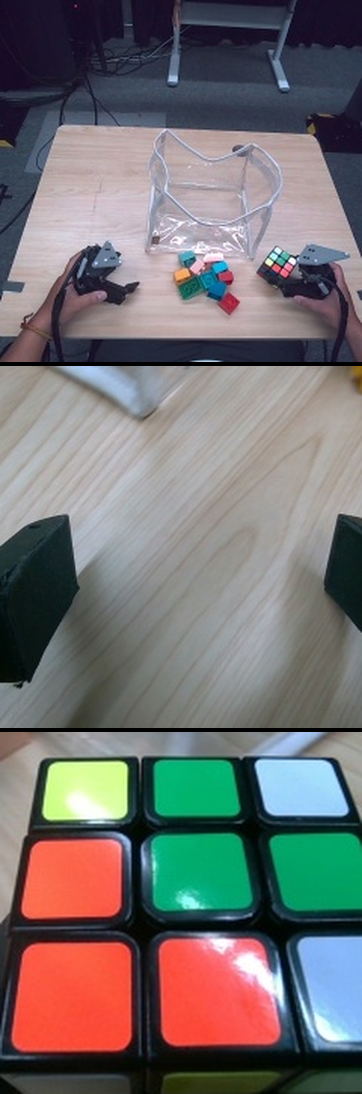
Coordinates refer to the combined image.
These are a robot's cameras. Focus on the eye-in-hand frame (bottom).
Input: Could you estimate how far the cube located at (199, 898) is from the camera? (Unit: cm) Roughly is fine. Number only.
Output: 7
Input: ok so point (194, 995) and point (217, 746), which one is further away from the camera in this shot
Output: point (217, 746)
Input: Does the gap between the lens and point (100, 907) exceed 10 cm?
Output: no
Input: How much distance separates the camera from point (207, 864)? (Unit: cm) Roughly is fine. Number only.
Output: 7
